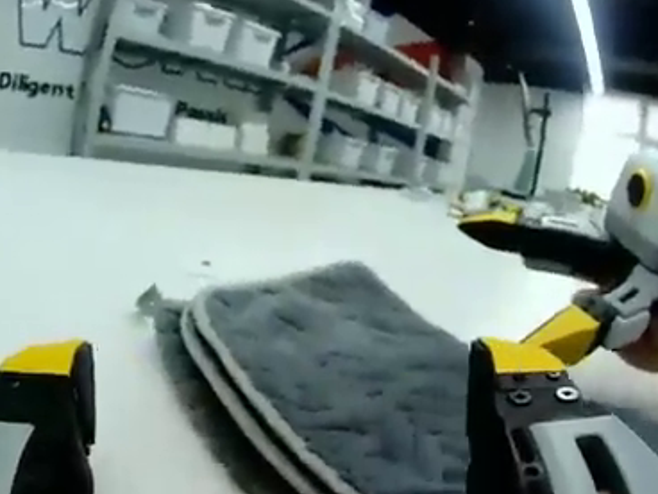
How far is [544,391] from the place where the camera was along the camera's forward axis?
0.281 feet

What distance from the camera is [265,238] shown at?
501 millimetres

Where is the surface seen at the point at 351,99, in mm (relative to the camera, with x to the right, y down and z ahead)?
(192, -1127, 2787)

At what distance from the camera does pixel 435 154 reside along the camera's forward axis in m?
4.917

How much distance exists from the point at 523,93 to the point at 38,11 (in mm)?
2963

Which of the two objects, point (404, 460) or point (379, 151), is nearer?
point (404, 460)

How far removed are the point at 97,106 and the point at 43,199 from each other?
1568 mm

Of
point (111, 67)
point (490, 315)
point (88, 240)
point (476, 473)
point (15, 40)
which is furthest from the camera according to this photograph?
point (111, 67)

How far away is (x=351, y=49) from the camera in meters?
3.073

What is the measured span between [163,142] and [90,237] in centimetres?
193.8

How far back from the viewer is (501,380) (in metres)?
0.093

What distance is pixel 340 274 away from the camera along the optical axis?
28.9cm

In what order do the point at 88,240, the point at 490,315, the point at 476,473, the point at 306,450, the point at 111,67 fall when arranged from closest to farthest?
the point at 476,473 → the point at 306,450 → the point at 88,240 → the point at 490,315 → the point at 111,67

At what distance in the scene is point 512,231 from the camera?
0.271 meters

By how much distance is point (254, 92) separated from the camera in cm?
284.4

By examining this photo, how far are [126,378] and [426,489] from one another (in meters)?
0.157

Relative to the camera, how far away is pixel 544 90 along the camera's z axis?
5193mm

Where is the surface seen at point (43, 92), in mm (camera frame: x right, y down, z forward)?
(-1730, -883, 1694)

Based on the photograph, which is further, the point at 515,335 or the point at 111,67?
the point at 111,67

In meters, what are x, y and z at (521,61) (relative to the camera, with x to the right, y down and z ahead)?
(3.000, -2.571, 4.697)

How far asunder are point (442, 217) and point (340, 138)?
2.208m

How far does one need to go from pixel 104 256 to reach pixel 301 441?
26.8 centimetres
